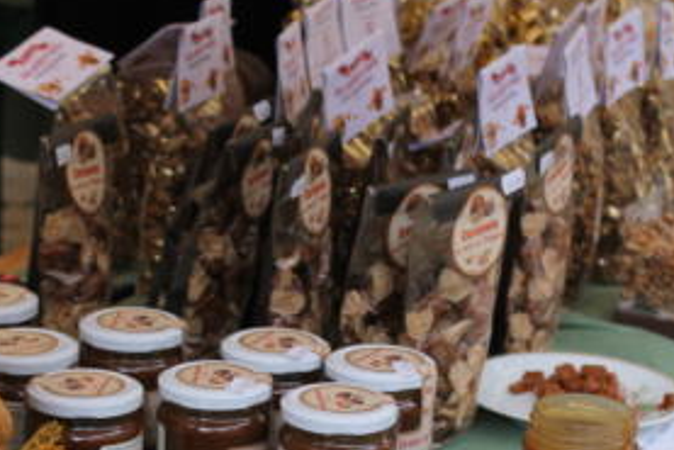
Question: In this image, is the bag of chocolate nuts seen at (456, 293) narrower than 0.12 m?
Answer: yes

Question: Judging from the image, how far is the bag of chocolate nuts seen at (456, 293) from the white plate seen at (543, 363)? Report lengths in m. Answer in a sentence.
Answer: In the real scene, the bag of chocolate nuts seen at (456, 293) and the white plate seen at (543, 363) are separated by 0.21 m, point to point.

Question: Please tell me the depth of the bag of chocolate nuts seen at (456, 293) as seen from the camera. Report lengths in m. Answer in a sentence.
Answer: The distance from the camera to the bag of chocolate nuts seen at (456, 293) comes out to 1.78 m.

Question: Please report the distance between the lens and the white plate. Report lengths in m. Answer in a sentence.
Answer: The depth at the white plate is 1.97 m.

